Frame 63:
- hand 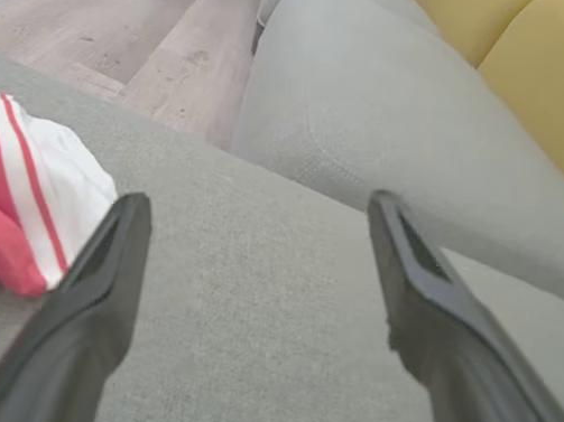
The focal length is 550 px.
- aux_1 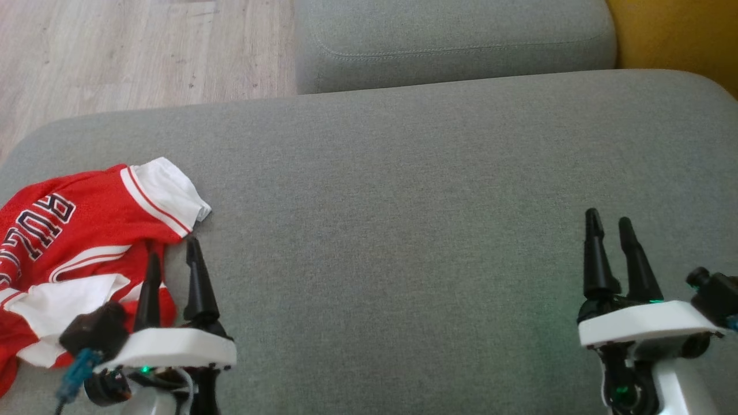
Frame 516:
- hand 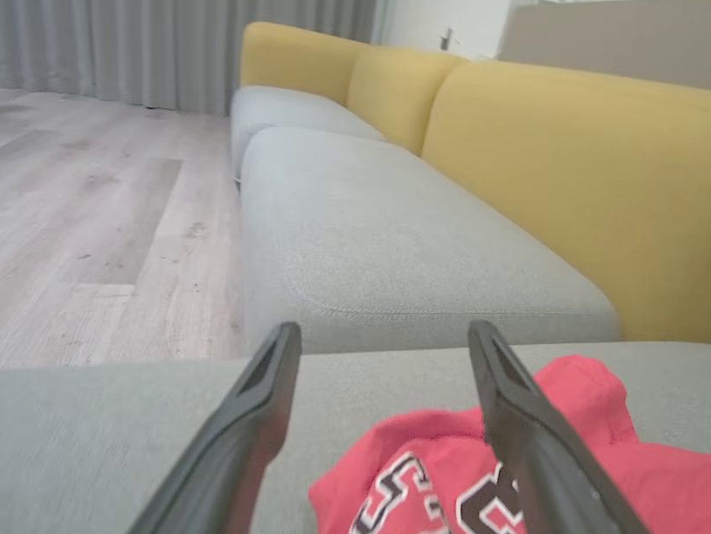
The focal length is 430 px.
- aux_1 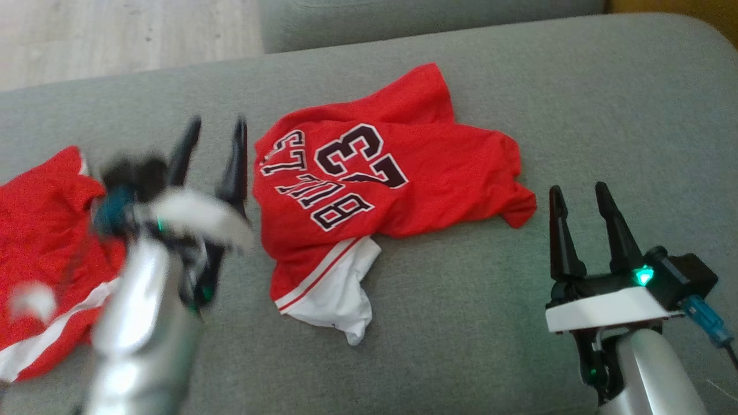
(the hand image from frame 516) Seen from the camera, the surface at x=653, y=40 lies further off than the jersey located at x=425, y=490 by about 0.84 m.
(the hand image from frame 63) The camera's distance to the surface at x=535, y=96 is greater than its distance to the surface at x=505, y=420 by 1.22 m.
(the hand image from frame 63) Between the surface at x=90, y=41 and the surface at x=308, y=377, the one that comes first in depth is the surface at x=308, y=377.
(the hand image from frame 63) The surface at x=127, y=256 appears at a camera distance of 0.09 m.
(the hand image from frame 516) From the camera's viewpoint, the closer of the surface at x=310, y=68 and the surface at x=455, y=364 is the surface at x=455, y=364.
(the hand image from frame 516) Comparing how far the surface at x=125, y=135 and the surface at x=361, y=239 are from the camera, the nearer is the surface at x=361, y=239.
